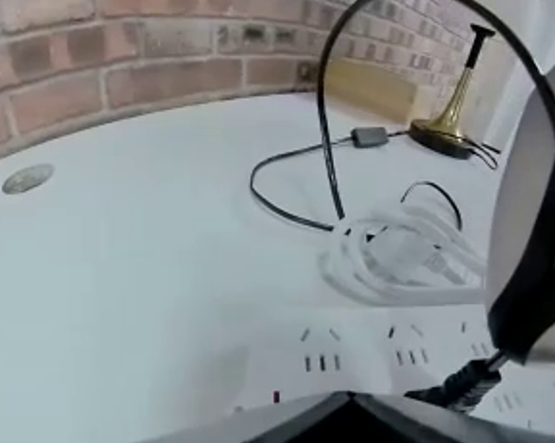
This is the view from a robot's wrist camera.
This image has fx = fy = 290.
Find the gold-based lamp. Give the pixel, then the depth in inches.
[451, 126], 17 in

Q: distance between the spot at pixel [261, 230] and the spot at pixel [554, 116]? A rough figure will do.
Just about 8 in.

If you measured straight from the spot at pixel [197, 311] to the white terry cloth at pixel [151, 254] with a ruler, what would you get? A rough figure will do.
I can't find the white terry cloth in this picture.

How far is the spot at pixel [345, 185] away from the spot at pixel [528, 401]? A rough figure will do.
~10 in

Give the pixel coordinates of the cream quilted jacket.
I can't spot any cream quilted jacket.

